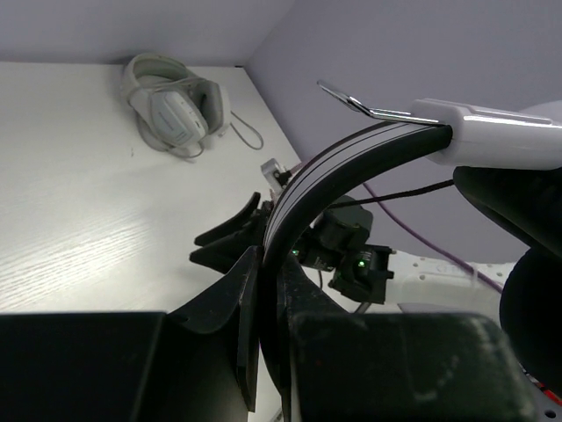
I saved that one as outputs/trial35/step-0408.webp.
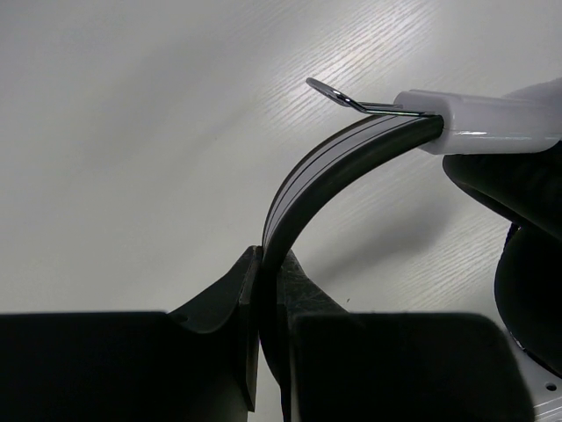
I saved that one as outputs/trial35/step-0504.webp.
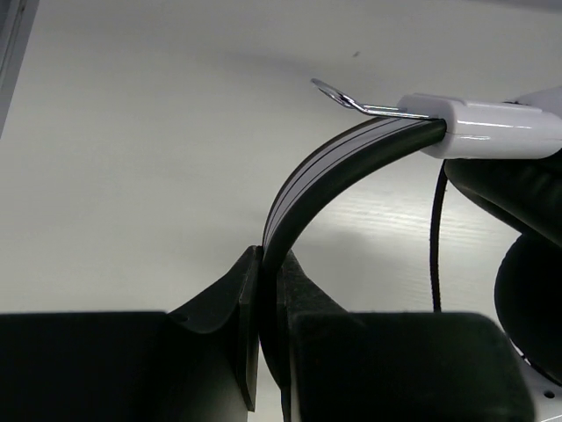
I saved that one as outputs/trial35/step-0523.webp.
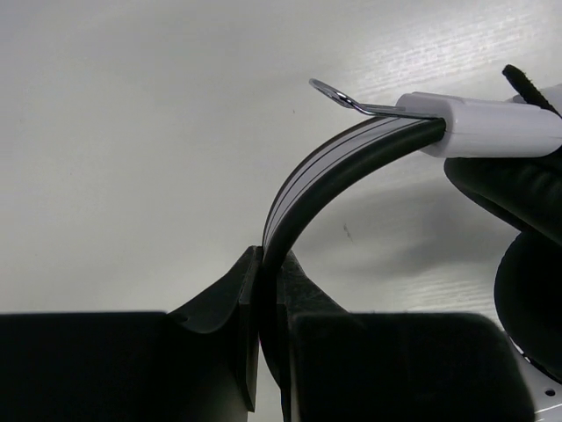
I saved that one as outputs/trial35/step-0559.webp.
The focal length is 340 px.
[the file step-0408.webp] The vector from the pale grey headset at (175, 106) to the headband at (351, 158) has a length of 22.3 inches.
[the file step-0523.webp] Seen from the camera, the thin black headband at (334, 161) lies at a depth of 4.3 inches.
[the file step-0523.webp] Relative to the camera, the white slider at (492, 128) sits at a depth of 3.8 inches.
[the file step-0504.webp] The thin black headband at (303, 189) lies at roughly 4.3 inches from the camera.
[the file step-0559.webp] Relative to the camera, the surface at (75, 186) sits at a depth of 12.3 inches.
